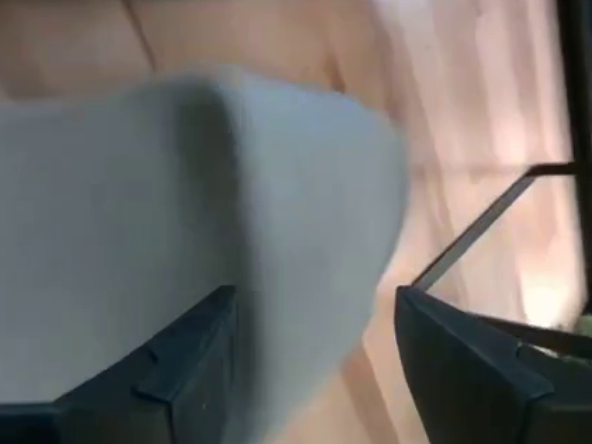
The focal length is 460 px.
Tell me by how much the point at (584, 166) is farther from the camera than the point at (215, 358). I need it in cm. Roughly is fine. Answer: approx. 29 cm
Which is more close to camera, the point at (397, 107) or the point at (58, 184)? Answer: the point at (58, 184)
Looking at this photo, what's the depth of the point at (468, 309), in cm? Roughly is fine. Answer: approx. 31 cm
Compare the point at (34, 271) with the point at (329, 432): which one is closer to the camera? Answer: the point at (34, 271)
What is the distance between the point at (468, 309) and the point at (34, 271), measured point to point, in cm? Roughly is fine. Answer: approx. 27 cm
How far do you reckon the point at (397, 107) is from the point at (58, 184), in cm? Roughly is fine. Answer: approx. 17 cm
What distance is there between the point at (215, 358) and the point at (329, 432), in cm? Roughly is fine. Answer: approx. 17 cm
